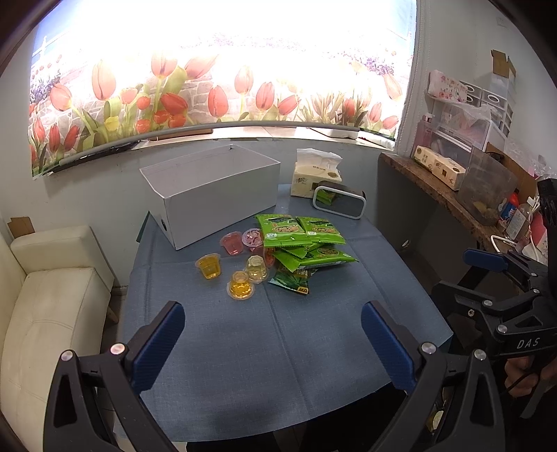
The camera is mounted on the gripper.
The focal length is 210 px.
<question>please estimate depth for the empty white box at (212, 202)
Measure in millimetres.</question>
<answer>That's 409 mm.</answer>
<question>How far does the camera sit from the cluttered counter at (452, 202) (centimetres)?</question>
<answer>Somewhere near 49.9 cm.</answer>
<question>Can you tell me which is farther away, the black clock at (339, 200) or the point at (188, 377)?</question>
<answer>The more distant is the black clock at (339, 200).</answer>
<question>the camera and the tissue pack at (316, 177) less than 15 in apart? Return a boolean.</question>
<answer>false</answer>
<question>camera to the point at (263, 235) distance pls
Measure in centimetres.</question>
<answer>The depth is 36.1 cm.</answer>
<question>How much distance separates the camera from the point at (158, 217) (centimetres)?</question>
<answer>41.3 cm or so.</answer>
